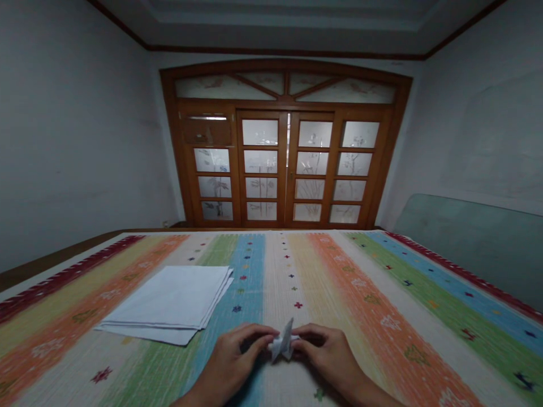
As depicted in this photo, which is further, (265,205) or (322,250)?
(265,205)

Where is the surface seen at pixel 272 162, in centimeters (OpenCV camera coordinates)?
(0.9, -66.0, 216.4)

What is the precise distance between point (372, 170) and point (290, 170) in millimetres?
1054

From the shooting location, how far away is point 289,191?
7.713ft

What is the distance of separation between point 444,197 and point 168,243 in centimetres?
210.2

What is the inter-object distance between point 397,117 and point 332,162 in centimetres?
92.0

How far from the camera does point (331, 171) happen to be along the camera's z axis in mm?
2171

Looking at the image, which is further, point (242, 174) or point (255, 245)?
point (242, 174)

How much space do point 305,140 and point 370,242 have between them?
1.79m

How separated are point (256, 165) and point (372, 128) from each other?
56.56 inches

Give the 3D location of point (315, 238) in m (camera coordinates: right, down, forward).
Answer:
(0.210, 0.224, 0.819)

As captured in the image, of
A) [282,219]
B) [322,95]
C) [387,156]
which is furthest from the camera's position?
[282,219]

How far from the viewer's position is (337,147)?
2.00m

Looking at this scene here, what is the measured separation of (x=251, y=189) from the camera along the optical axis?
7.858 ft

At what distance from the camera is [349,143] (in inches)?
77.89

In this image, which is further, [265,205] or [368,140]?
[265,205]

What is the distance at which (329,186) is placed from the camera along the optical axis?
2281 millimetres

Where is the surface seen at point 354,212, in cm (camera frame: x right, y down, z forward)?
(117.5, 16.3, 241.9)

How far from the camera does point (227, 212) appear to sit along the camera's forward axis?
103.17 inches

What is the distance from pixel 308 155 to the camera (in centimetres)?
212.5

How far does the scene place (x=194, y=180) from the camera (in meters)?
2.33

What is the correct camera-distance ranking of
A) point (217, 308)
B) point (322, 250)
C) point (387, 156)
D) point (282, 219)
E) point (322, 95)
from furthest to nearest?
point (282, 219)
point (387, 156)
point (322, 95)
point (322, 250)
point (217, 308)

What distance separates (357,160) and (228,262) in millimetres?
2166
